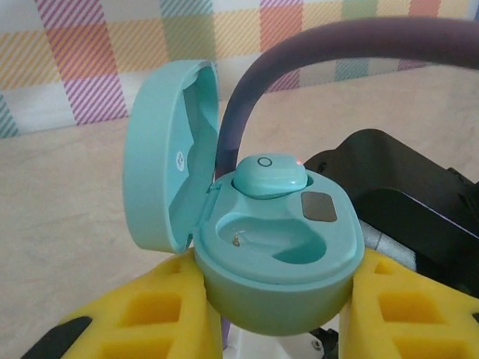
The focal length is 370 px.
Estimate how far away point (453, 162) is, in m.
0.571
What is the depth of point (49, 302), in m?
0.367
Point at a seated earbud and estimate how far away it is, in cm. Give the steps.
Position in the image: (262, 177)
Opposite edges: (233, 176), (307, 176)
Span in pixels = 307 − 233 = 74 px
True span ≈ 2.0 cm
Distance from the camera = focal length × true span / span in pixels = 370 × 2.0 / 74 = 10.0 cm
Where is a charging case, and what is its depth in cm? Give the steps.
Position in the image: (271, 284)
Opposite edges: (131, 113), (338, 311)
Span in pixels = √((338 − 131)² + (311 − 113)²) = 286 px
True span ≈ 5.5 cm
Distance from the camera = focal length × true span / span in pixels = 370 × 5.5 / 286 = 7.1 cm
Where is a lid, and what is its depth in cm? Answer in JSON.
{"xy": [155, 136], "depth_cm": 6.0}
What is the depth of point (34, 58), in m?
0.566
